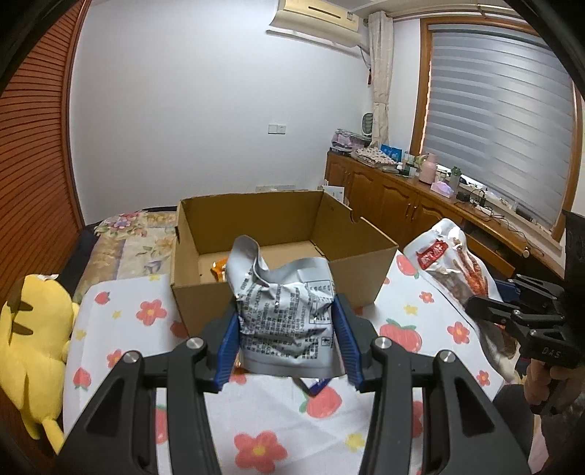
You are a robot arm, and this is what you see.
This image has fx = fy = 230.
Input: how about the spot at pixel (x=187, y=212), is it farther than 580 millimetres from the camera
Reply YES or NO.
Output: NO
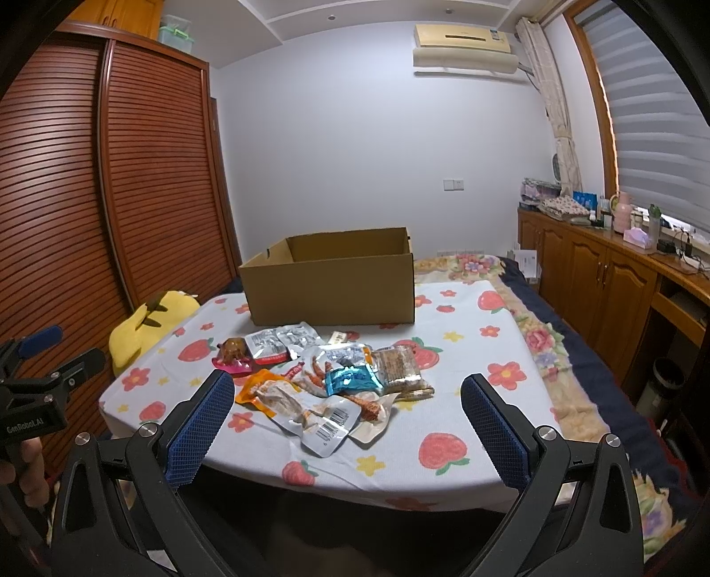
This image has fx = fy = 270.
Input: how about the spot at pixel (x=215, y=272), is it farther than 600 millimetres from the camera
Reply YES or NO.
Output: YES
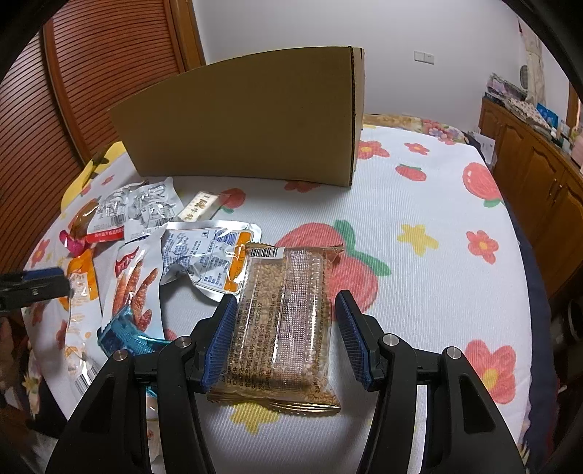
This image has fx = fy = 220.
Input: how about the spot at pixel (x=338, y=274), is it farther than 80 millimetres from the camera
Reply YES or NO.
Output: YES
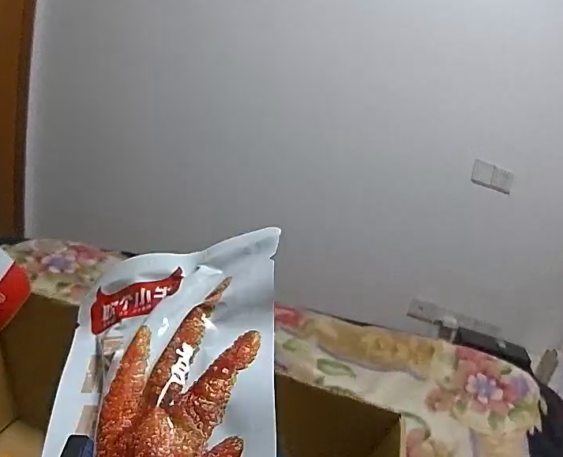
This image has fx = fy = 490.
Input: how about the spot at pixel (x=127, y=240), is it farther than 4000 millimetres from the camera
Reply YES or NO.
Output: NO
